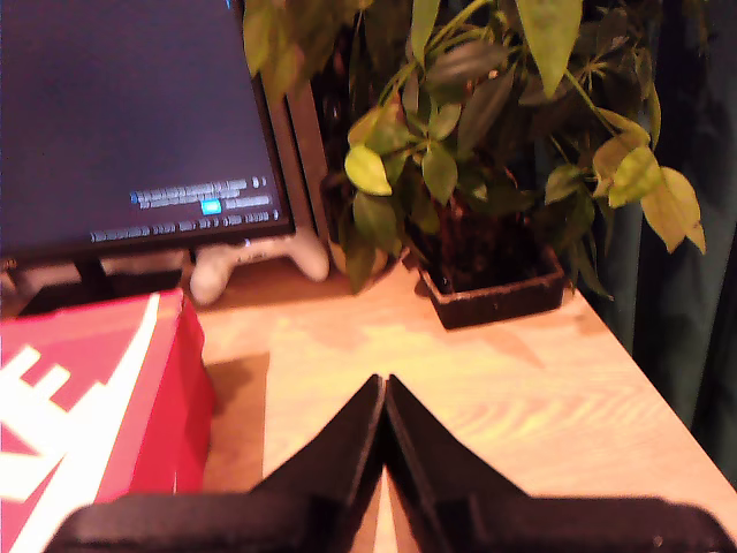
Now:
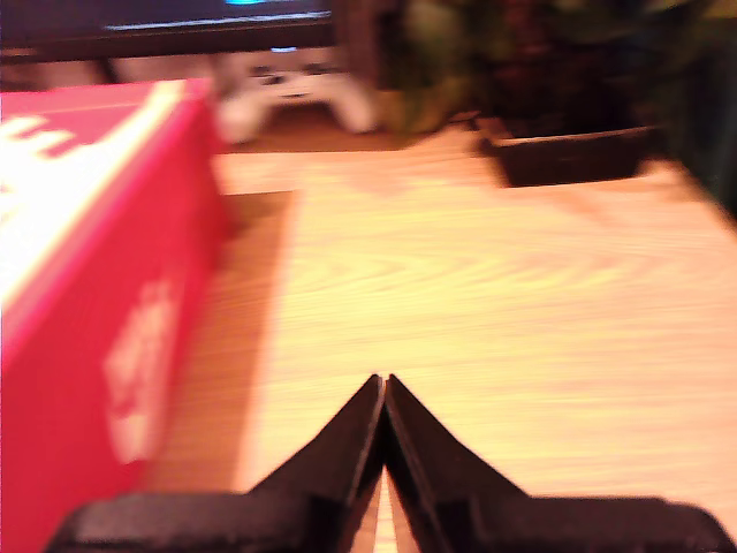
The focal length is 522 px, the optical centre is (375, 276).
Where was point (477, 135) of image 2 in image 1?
[420, 274]
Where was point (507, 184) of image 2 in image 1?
[450, 327]
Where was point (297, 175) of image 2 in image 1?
[268, 333]
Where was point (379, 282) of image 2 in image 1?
hidden
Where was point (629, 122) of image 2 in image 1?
[543, 264]
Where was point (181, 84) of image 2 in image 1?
[166, 298]
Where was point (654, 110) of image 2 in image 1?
[561, 255]
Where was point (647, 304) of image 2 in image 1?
[574, 446]
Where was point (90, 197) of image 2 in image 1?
[113, 450]
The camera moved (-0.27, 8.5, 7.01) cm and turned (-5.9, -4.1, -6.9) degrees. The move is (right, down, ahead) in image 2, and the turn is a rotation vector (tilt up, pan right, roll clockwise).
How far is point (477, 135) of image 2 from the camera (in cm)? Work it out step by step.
Match in image 1: (420, 274)
Lens distortion: small
Without the rotation = (420, 274) rotated by (5.9, 4.1, 6.9) degrees = (461, 228)
Shift in y = 228 - 135 = 93 px
Pixels from centre = 228 - 276 = -48 px
Depth = (focal length · move down - pixels from centre · move ahead) / shift = (522 · 8.5 - (-48) · 7.01) / 93 = (4437 - (-336.48)) / 93 = 4773.48 / 93 = 51.3 cm
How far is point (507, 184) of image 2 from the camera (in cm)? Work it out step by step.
Match in image 1: (450, 327)
Lens distortion: small
Without the rotation = (450, 327) rotated by (5.9, 4.1, 6.9) degrees = (484, 284)
Shift in y = 284 - 184 = 100 px
Pixels from centre = 284 - 276 = 8 px
Depth = (focal length · move down - pixels from centre · move ahead) / shift = (522 · 8.5 - 8 · 7.01) / 100 = (4437 - 56.08) / 100 = 4380.92 / 100 = 43.8 cm
